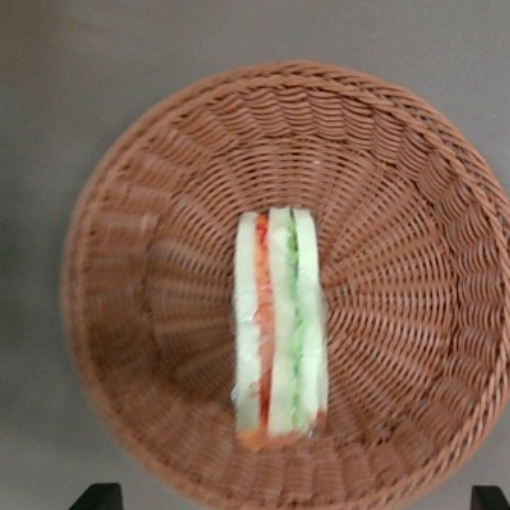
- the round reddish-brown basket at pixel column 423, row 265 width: 11 inches
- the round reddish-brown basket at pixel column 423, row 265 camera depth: 16 inches
